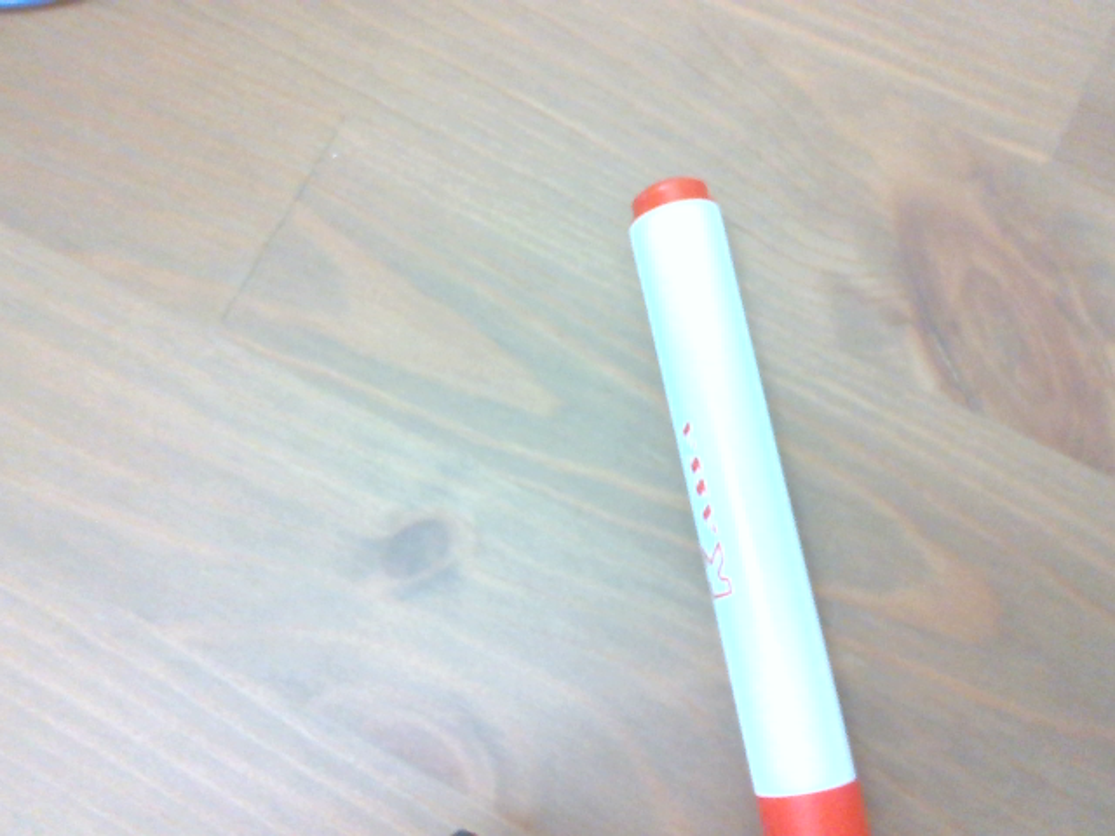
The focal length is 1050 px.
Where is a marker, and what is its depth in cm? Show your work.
Position in the image: (779, 671)
Endpoints: (697, 524), (789, 502)
Size in pixels = √((789 − 697)² + (524 − 502)²) = 95 px
Actual size ≈ 1.5 cm
Distance = focal length × actual size / size in pixels = 1050 × 1.5 / 95 = 16.6 cm
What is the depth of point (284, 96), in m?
0.192
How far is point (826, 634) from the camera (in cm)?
17.2
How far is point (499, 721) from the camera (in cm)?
16.9
